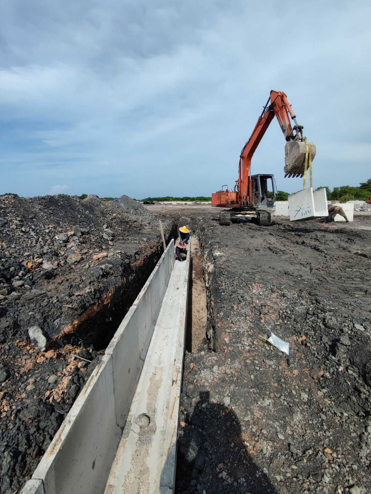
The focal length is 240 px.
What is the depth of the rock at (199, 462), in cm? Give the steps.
Edge pixels: (201, 452), (200, 470)
True span ~ 17.6 cm
Span in pixels = sqrt((201 - 200)**2 + (470 - 452)**2) = 18 px
Distance = focal length * true span / span in pixels = 240 * 17.6 / 18 = 234.7 cm
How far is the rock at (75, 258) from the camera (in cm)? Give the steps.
Edge pixels: (66, 260), (82, 256)
True span ~ 37.9 cm
Span in pixels = sqrt((82 - 66)**2 + (260 - 256)**2) = 16 px
Distance = focal length * true span / span in pixels = 240 * 37.9 / 16 = 568.5 cm
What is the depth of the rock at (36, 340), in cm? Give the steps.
Edge pixels: (31, 326), (43, 350)
True span ~ 35.5 cm
Span in pixels = sqrt((43 - 31)**2 + (350 - 326)**2) = 27 px
Distance = focal length * true span / span in pixels = 240 * 35.5 / 27 = 315.6 cm
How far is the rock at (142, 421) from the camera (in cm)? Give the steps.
Edge pixels: (148, 415), (138, 425)
True span ~ 18.7 cm
Span in pixels = sqrt((148 - 138)**2 + (425 - 415)**2) = 14 px
Distance = focal length * true span / span in pixels = 240 * 18.7 / 14 = 320.6 cm
